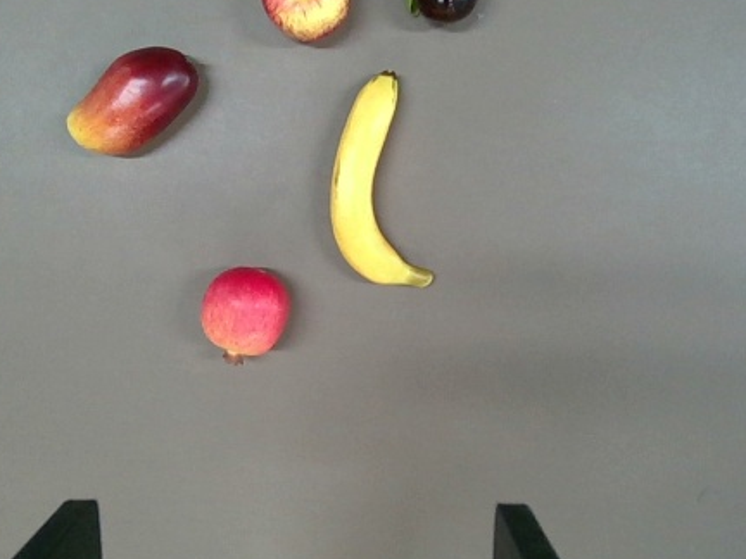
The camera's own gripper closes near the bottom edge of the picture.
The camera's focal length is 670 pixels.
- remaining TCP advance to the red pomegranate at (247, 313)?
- The red pomegranate at (247, 313): 410 millimeters.
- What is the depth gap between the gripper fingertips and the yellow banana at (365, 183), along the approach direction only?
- Close to 431 millimeters.
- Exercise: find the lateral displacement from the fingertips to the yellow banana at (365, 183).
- Probably 32 millimeters to the right.
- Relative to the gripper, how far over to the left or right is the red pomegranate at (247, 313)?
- Just about 68 millimeters to the left.
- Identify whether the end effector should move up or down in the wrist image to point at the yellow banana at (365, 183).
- In the picture, up.
